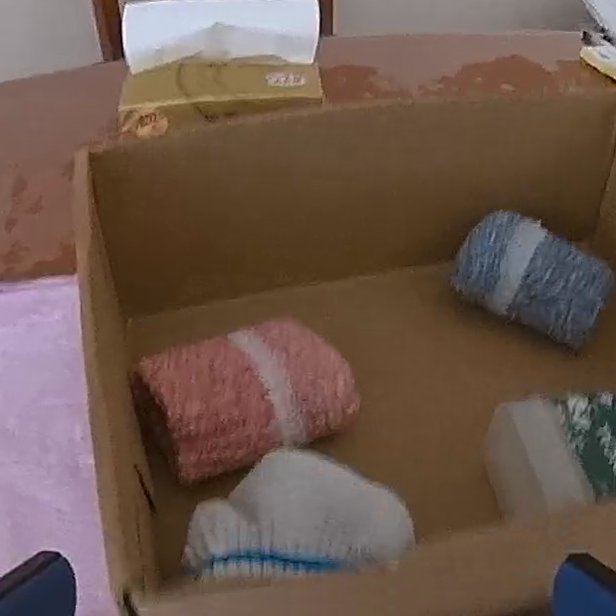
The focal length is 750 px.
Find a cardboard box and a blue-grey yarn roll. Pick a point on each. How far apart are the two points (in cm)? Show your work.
Cardboard box: pixel (331, 220), depth ~ 36.4 cm
Blue-grey yarn roll: pixel (513, 270), depth ~ 34.9 cm
Offset in the image plane ~ 9.2 cm
Depth offset = 36.4 - 34.9 = 1.5 cm
Straight-line distance = sqrt(offset in the image plane**2 + depth offset**2) = sqrt(9.2**2 + 1.5**2) = 9.3 cm
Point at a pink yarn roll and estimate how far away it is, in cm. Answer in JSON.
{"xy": [226, 400], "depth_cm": 29.9}
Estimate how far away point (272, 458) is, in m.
0.275
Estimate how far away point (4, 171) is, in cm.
48.4
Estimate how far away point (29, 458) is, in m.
0.318
